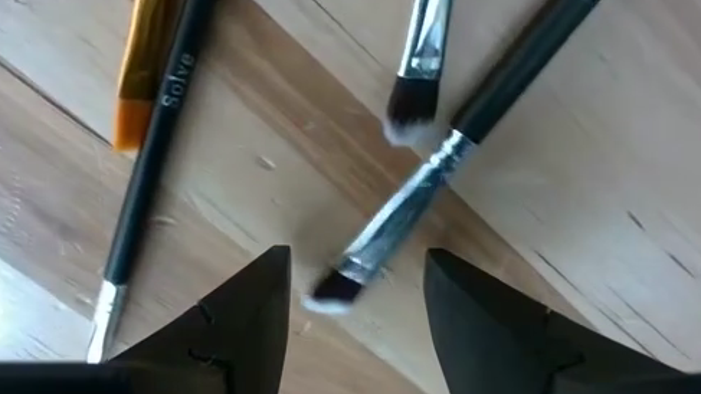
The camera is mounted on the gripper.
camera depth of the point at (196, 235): 11 centimetres
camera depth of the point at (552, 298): 12 centimetres
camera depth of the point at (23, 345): 12 centimetres
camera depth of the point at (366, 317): 12 centimetres
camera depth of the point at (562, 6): 9 centimetres
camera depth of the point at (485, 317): 8 centimetres
